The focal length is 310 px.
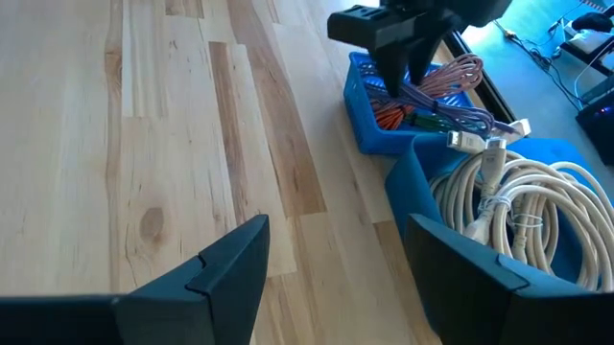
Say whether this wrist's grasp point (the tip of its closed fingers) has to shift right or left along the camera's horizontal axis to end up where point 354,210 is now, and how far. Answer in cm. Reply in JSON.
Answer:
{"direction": "right", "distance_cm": 3.1}

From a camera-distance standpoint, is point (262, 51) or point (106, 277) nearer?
point (106, 277)

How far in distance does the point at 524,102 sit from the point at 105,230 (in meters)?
2.720

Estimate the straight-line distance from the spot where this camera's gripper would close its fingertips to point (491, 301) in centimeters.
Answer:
5.3

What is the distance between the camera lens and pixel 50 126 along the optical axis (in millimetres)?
257

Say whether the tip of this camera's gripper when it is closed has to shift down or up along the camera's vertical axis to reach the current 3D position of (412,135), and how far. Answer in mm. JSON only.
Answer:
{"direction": "up", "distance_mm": 55}

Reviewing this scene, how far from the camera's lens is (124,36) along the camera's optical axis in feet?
1.078

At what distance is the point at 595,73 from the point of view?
108.56 inches

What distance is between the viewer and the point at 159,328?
0.137 feet

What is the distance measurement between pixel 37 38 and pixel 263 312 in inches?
13.00

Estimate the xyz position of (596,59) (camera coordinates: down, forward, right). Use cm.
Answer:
(-100.1, 276.7, 253.0)

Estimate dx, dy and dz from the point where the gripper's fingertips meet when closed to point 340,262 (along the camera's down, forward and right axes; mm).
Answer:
(63, 171, 13)

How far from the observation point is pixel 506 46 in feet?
8.739

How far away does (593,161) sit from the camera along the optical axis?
2159mm

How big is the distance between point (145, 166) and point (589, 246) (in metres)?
0.416

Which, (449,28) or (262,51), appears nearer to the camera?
(449,28)

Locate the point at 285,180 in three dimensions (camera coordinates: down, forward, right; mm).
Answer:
(9, 304, -27)

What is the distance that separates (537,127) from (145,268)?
258.6 cm

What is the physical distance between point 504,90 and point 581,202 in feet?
7.777

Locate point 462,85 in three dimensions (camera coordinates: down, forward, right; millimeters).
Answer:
(-100, 360, 173)

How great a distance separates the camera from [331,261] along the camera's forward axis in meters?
0.278

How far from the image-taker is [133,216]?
0.798 feet

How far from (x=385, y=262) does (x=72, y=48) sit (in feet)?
1.205

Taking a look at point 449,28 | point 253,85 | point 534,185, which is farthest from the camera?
point 253,85

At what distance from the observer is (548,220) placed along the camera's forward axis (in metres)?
0.324

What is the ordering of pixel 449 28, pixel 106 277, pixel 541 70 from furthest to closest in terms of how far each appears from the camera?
pixel 541 70
pixel 449 28
pixel 106 277

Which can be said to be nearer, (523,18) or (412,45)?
(412,45)
